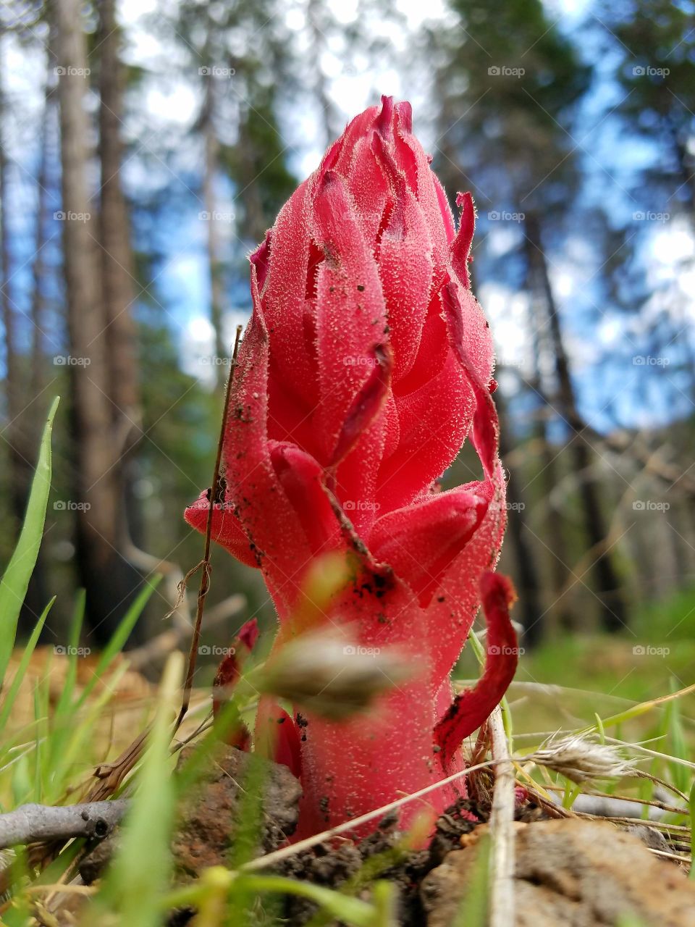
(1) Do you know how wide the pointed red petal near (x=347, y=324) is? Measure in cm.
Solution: 1.3 cm
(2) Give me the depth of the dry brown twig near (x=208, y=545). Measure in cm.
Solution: 20.9 cm
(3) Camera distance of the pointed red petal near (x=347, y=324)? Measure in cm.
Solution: 20.0 cm
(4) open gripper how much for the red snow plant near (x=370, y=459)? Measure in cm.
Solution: 5.4 cm
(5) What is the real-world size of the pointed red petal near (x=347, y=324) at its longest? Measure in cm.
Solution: 5.4 cm
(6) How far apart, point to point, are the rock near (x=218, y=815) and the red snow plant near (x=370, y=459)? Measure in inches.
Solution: 2.9 in
